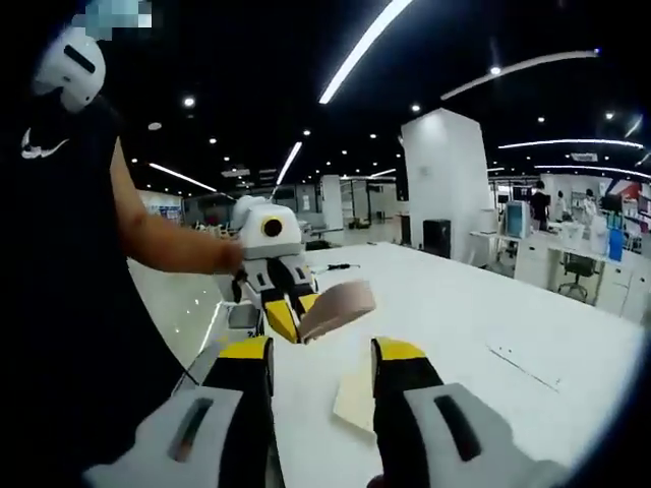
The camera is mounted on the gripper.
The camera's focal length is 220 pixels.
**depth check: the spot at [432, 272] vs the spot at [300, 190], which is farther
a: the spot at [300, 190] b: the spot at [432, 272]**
a

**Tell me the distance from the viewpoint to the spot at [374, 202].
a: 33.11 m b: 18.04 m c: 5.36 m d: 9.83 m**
c

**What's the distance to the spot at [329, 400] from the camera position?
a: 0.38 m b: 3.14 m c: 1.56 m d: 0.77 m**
a

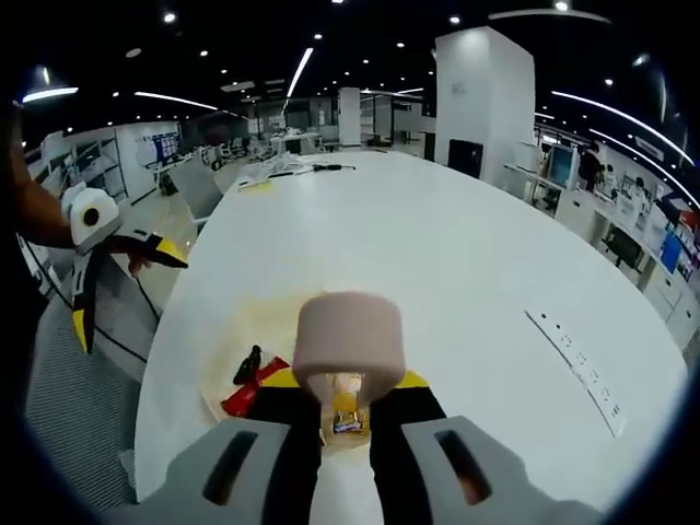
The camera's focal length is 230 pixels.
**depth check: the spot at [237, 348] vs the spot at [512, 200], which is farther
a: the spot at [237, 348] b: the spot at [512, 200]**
b

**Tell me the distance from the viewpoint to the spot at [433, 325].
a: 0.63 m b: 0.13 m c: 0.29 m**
c

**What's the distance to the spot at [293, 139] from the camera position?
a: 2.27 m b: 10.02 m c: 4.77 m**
c

